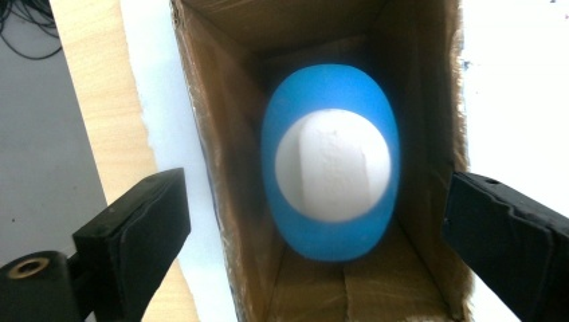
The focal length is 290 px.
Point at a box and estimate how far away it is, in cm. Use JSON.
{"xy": [247, 40], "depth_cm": 18.2}
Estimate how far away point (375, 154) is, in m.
0.080
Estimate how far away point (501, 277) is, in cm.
7.0
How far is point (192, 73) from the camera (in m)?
0.113
